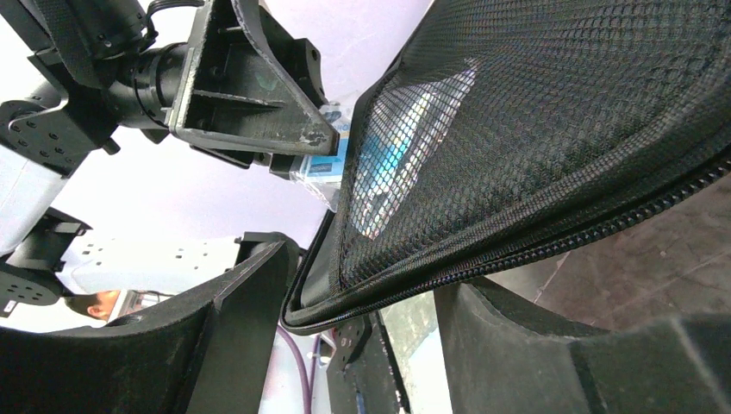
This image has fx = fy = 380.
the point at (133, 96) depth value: 24.3 cm
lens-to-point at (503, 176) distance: 10.6 cm
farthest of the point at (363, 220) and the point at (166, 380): the point at (363, 220)
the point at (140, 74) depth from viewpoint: 23.8 cm
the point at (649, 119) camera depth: 8.0 cm
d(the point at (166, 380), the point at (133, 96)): 24.0 cm
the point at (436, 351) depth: 29.7 cm
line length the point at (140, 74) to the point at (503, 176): 24.0 cm
